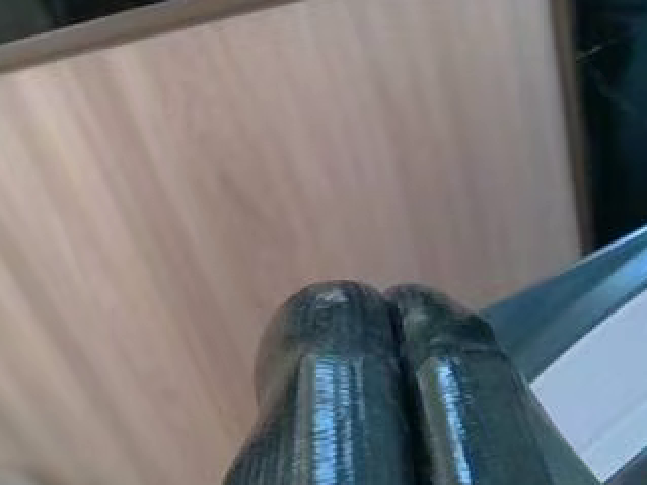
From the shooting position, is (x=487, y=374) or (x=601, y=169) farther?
(x=601, y=169)

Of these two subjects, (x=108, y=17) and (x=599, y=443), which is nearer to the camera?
(x=599, y=443)

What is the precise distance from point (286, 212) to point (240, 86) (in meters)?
0.106

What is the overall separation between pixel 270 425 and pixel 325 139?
52.7 centimetres

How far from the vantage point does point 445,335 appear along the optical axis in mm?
78

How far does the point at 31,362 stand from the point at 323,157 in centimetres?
39.7

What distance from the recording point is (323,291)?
9.1cm

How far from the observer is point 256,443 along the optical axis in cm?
6.9

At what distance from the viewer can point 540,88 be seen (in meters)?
0.539

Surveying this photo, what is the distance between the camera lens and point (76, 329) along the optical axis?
767 millimetres

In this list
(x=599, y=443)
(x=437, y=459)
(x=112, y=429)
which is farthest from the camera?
(x=112, y=429)

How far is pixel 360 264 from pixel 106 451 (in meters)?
0.395

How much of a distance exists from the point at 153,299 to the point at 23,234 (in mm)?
122

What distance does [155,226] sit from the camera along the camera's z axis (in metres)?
0.669

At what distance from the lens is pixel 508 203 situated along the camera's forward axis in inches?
23.42

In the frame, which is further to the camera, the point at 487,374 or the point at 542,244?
the point at 542,244

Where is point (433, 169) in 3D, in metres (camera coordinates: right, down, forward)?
(0.078, -0.052, 0.588)

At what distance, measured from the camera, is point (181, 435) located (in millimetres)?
830

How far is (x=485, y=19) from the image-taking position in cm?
51.7

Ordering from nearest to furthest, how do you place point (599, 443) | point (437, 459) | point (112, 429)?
point (437, 459)
point (599, 443)
point (112, 429)

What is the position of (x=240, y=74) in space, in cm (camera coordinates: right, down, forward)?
(-5.7, -11.5, 57.1)

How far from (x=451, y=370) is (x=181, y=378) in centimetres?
73.1

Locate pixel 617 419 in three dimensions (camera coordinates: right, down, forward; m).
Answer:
(0.101, 0.061, 0.282)
